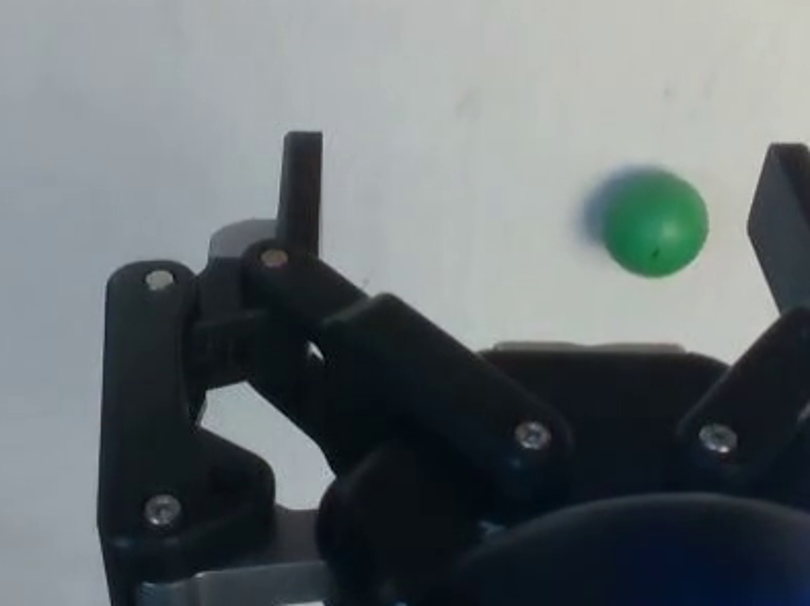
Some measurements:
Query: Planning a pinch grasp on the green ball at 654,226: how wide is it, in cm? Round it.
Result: approx. 4 centimeters
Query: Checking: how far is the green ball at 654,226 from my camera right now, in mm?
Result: approx. 507 millimeters
